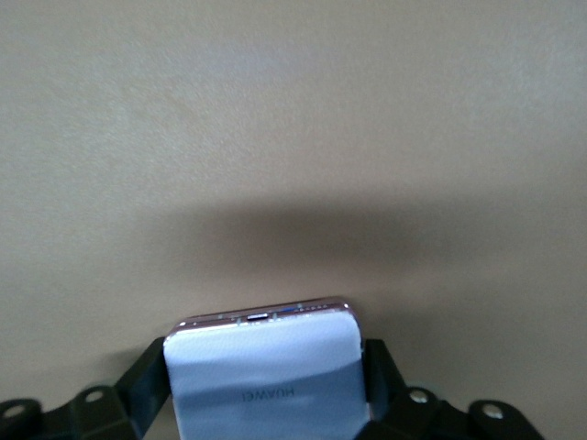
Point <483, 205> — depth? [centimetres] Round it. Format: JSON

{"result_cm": 15}

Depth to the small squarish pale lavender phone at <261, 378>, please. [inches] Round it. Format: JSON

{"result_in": 5}

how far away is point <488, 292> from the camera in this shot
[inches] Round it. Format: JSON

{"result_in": 6}

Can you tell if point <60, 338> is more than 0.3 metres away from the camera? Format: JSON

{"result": false}

